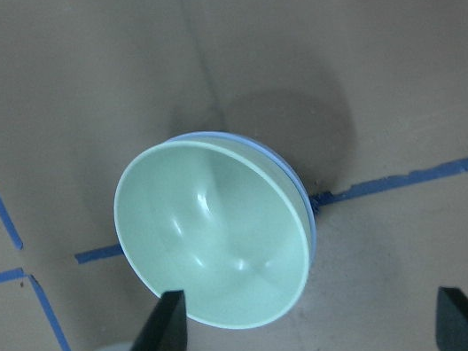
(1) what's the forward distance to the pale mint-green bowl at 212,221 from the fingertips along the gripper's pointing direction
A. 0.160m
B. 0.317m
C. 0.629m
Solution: A
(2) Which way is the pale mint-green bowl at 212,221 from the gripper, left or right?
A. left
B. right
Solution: A
